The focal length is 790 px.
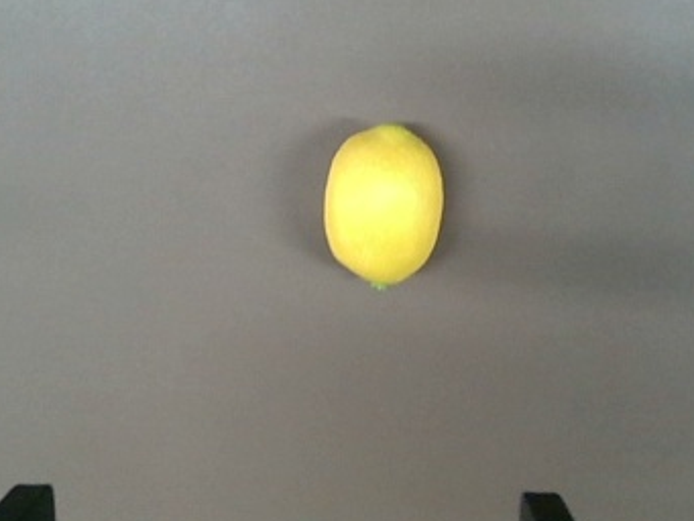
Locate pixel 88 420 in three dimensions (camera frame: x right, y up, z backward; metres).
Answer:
(-0.163, -0.101, -0.498)

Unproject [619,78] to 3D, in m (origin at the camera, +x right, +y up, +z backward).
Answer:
(0.150, 0.100, -0.432)

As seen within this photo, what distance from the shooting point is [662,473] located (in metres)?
0.505

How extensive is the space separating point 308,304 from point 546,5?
216 millimetres

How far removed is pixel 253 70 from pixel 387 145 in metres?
0.093

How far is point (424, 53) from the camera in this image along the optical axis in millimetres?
429

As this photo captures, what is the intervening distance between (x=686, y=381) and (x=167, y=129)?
1.134 ft

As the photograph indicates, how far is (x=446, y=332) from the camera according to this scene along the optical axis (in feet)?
1.569

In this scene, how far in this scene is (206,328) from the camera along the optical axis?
0.479 m

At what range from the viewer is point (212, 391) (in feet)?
1.612

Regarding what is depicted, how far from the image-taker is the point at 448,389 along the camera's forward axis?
19.26 inches

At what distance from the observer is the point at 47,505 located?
15.0 centimetres

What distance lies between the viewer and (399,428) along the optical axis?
49.7 cm

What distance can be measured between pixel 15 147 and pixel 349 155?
19.6cm

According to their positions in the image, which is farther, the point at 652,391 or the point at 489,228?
the point at 652,391

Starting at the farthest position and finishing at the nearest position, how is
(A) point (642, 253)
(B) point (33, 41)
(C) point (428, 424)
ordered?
(C) point (428, 424), (A) point (642, 253), (B) point (33, 41)

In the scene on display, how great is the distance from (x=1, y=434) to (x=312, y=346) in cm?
20.9

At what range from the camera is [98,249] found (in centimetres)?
46.5

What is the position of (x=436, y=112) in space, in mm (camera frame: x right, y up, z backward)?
(50, 83, -439)

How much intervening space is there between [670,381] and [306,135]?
26.8 centimetres

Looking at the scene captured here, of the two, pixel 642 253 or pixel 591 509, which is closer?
pixel 642 253

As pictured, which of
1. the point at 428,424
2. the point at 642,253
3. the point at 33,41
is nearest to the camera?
the point at 33,41

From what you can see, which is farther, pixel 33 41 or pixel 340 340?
pixel 340 340
